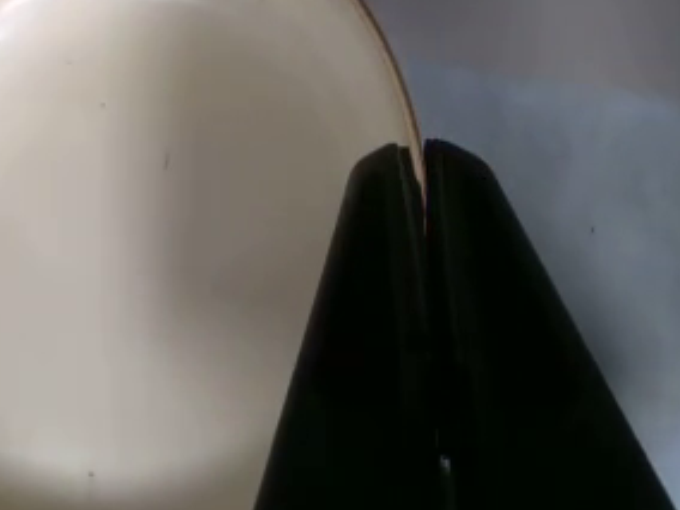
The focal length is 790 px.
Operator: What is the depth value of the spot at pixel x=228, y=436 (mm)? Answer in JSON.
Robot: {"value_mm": 170}
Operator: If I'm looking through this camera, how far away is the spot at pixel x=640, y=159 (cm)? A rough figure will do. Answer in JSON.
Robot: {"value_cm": 74}
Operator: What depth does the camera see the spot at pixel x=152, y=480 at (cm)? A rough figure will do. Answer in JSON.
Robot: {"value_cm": 17}
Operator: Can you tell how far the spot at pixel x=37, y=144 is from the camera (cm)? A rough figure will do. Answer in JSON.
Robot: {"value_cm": 18}
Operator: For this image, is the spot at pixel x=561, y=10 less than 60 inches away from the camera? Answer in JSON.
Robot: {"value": true}
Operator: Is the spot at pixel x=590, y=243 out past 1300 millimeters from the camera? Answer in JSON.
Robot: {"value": false}
